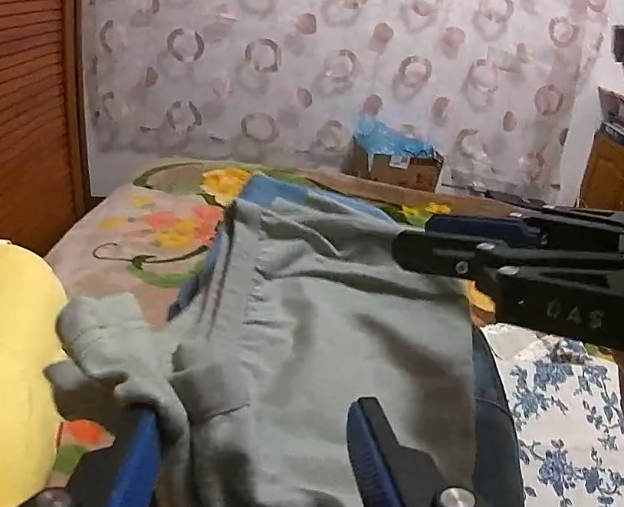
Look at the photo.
- The point at (548, 183) and the point at (353, 373): which one is nearer to the camera?
- The point at (353, 373), it seems.
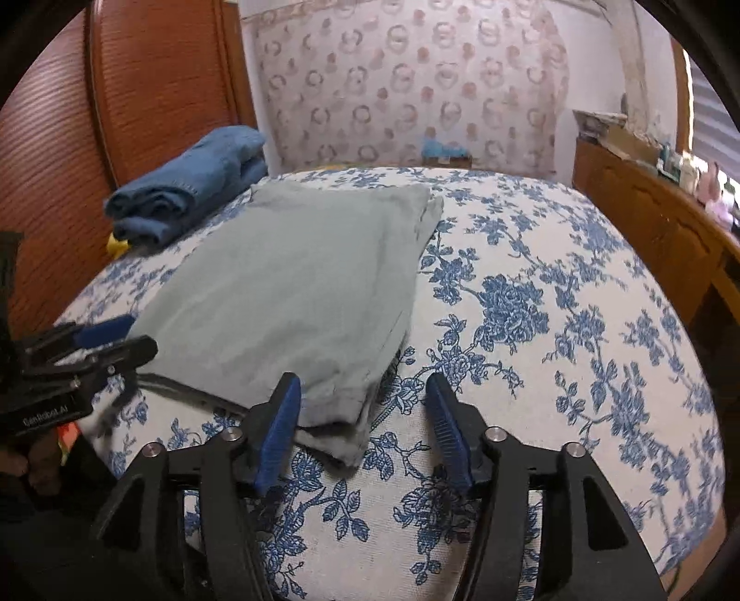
- The point at (447, 246) and the point at (373, 456): which one is nearer to the camera?
- The point at (373, 456), it seems.
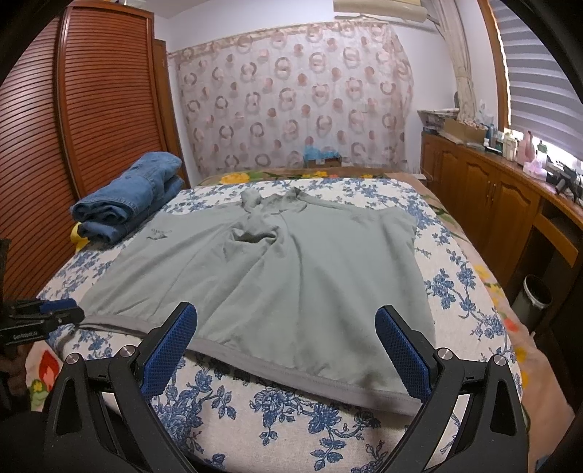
- The point at (437, 144) and the point at (269, 357): which one is nearer to the camera?
- The point at (269, 357), it seems.
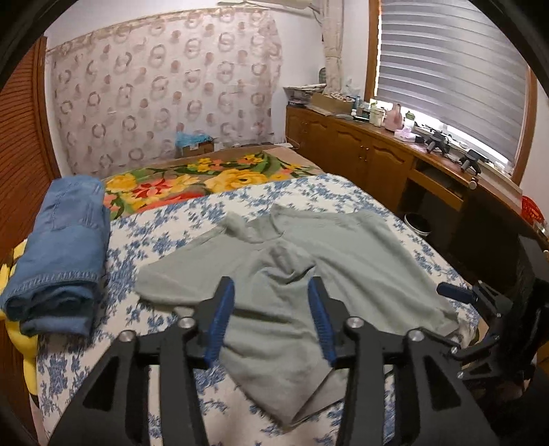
- The point at (283, 81) and the point at (175, 291): which one is nearer to the camera?
- The point at (175, 291), it seems.
